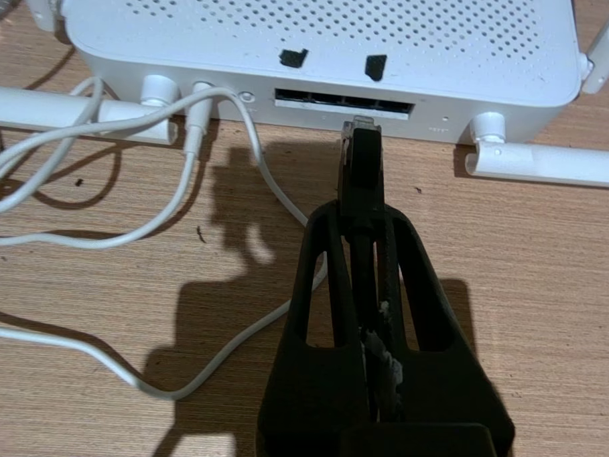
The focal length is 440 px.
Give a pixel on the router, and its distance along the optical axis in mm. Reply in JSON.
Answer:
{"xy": [319, 50], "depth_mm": 163}

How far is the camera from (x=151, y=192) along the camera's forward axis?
0.180 meters

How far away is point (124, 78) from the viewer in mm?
171

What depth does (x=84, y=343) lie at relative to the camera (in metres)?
0.153

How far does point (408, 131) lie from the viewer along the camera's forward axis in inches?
7.33

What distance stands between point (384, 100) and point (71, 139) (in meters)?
0.113

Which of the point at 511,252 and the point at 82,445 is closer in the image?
the point at 82,445

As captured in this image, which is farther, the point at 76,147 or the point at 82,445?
the point at 76,147

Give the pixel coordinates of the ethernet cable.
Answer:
(364,123)

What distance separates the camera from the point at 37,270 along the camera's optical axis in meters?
0.169

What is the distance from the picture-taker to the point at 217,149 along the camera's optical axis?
7.36 inches

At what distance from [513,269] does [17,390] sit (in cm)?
19.0

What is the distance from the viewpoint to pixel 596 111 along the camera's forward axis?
19.8 centimetres

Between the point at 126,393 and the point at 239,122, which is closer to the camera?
the point at 126,393

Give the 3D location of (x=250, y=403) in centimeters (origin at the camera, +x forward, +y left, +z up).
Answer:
(15.4, 1.9, -6.2)

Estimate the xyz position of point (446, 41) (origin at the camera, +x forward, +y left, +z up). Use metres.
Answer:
(0.167, -0.055, 0.072)

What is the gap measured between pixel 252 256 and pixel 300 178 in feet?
0.127

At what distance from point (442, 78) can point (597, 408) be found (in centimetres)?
13.5

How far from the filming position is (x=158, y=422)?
0.152 meters
